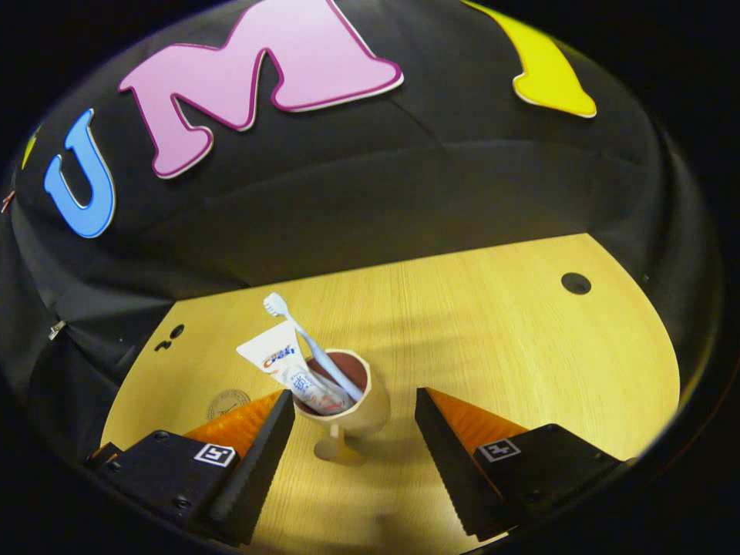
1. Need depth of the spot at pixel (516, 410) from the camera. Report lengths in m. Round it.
0.19
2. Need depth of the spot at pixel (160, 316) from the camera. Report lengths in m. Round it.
0.56
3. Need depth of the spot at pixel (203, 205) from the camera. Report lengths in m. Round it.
0.31
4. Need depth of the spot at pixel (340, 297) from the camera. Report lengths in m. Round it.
0.42
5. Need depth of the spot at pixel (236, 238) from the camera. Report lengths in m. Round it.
0.37
